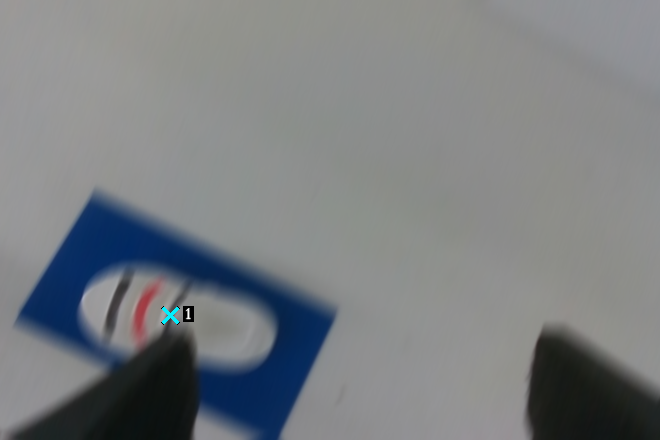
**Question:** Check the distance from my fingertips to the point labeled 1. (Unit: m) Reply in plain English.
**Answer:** It measures 0.283 metres.

